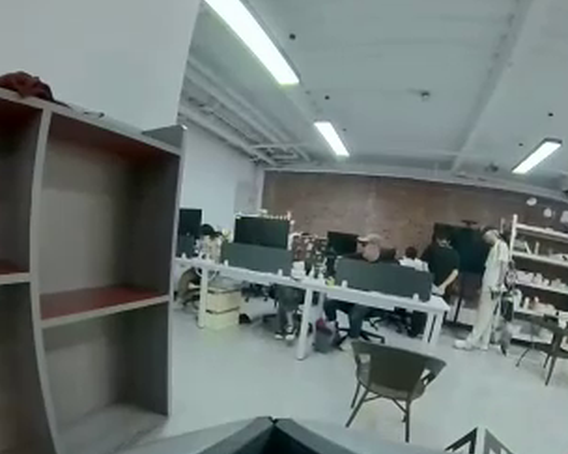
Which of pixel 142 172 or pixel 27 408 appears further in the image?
pixel 142 172

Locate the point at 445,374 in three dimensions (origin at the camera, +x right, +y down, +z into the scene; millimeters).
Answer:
(1740, 1481, 2481)

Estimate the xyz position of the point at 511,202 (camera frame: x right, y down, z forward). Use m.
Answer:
(3.850, -0.560, 4.189)

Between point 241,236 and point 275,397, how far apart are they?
1593 mm

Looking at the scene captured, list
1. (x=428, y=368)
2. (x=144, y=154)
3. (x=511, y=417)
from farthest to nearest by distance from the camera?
(x=511, y=417)
(x=428, y=368)
(x=144, y=154)

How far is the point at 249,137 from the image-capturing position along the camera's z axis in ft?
14.56

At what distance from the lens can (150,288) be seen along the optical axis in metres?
0.52

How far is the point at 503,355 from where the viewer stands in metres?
3.15

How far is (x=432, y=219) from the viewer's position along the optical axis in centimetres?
452.3

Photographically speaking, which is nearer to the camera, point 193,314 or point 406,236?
point 193,314

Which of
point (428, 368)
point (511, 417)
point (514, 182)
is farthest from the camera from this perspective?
point (514, 182)

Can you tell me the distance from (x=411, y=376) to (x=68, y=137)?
163.8 centimetres

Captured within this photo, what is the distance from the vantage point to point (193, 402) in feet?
5.22

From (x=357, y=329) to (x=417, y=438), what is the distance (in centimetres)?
138.6

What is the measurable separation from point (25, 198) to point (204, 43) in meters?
2.77

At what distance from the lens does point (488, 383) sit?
2305 millimetres

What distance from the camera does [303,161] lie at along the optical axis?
5013 mm

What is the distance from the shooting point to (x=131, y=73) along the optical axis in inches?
20.81

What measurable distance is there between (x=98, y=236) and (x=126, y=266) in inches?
3.63

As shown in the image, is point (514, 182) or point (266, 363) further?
point (514, 182)

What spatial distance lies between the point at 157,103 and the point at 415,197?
4.74m

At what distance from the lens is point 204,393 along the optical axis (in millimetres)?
1723

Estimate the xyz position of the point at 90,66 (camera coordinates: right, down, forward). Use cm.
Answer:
(-34.7, -31.5, 44.0)
